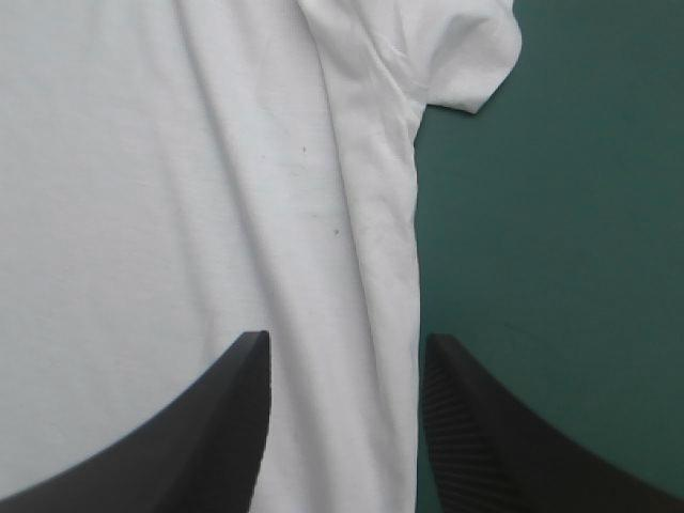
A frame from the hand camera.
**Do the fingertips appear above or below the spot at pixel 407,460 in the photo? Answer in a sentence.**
In the photo, the fingertips are above the spot at pixel 407,460.

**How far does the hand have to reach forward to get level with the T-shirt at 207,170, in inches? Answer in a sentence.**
Only counting the approach direction, the T-shirt at 207,170 is forward of the fingertip plane by 8.1in.

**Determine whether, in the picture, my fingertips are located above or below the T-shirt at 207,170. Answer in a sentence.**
In the picture, the fingertips are below the T-shirt at 207,170.

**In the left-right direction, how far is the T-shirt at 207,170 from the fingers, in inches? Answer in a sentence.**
For the fingers to line up with the T-shirt at 207,170, the hand should shift 3.2in to the left.

